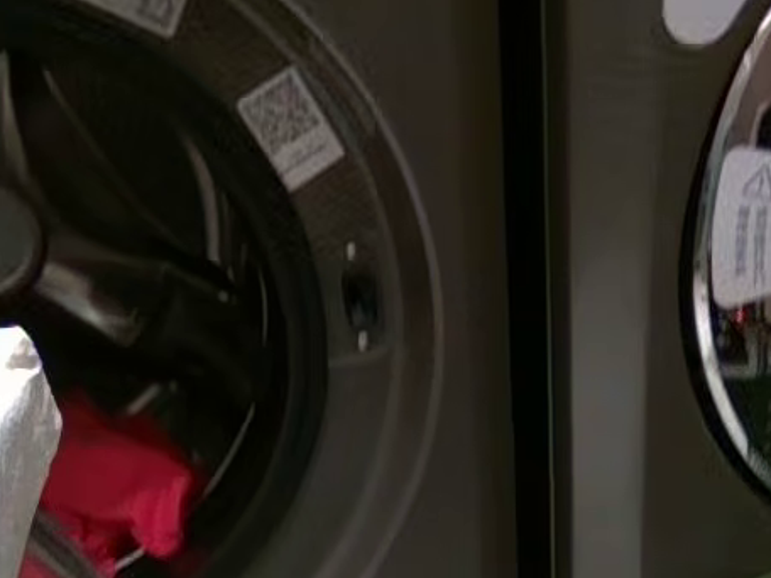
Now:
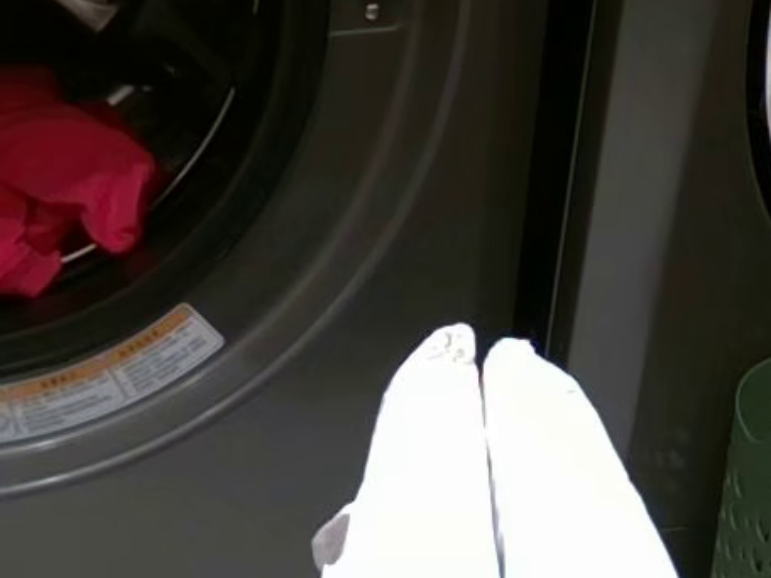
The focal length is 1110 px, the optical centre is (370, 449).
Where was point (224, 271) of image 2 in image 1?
[258, 564]
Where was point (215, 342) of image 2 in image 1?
out of view
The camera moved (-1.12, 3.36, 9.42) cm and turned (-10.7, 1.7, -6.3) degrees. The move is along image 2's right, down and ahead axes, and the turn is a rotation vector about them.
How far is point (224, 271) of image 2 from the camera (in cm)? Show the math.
Match in image 1: (258, 564)
Lens distortion: small
Without the rotation = (258, 564) rotated by (10.7, -1.7, 6.3) degrees = (224, 342)
Parallax in y = 342 − 271 = 71 px
Pixels from centre = 342 − 449 = -107 px
Depth = (focal length × move down − pixels from centre × move ahead) ÷ parallax = (1110 × 3.36 − (-107) × 9.42) ÷ 71 = (3729.6 − (-1007.94)) ÷ 71 = 4737.54 ÷ 71 = 66.7 cm
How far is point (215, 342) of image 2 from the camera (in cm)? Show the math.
Match in image 1: out of view, so can't triangulate
Depth ≈ 67.7 cm
